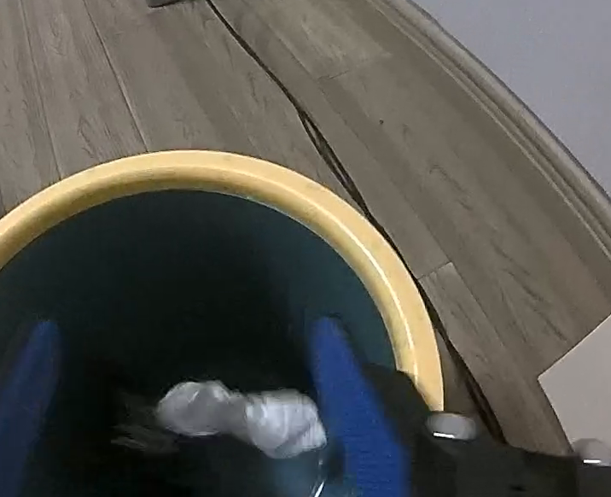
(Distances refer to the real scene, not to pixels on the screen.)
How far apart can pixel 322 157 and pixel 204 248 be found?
32.5 centimetres

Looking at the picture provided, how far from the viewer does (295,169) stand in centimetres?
60.8

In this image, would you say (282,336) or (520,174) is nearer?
(282,336)

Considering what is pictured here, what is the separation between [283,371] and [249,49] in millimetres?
487

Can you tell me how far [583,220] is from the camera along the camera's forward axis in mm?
505

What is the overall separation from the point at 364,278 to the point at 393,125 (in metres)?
0.425

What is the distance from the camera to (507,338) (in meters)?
0.491

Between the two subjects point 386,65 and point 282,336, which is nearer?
point 282,336

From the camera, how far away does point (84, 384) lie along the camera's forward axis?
0.345 m

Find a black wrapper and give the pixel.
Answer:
(142, 421)

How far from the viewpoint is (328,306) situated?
30.4 cm

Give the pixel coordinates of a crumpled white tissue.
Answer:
[241,412]

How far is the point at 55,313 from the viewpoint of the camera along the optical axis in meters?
0.303

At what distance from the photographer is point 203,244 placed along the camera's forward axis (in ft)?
1.033

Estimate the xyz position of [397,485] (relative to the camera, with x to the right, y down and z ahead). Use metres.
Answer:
(0.016, 0.037, 0.075)

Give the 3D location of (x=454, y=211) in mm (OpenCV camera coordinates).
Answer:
(166, -38, 565)

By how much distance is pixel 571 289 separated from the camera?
51.0cm

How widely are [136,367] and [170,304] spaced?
76 mm
